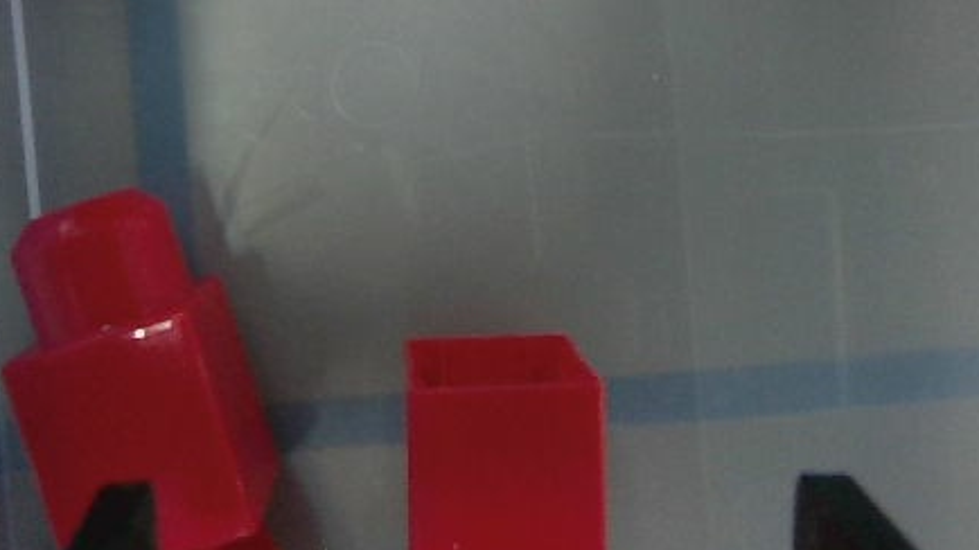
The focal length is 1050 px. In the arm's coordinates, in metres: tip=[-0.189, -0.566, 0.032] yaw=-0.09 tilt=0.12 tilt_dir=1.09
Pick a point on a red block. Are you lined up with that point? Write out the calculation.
Red block: pixel (504, 411)
Where the gripper would land: (465, 494)
Offset right in the image ≈ 0.006 m
Offset up in the image ≈ 0.014 m
Image right, in the arm's axes = (cos(yaw), sin(yaw)) = (cos(-0.09), sin(-0.09)) = (0.996, -0.090)
Image up, in the arm's axes = (-sin(yaw), cos(yaw)) = (0.090, 0.996)
Move = offset right × image right + offset up × image up = 0.006 × (0.996, -0.090) + 0.014 × (0.090, 0.996) = (0.007, 0.013) m
Goal = tip + move = (-0.189, -0.566) + (0.007, 0.013) = (-0.182, -0.553) m
Length of the move = √(0.007² + 0.013²) = 0.015 m
Lined up (within 0.02 m)? 0.015 < 0.02, so yes
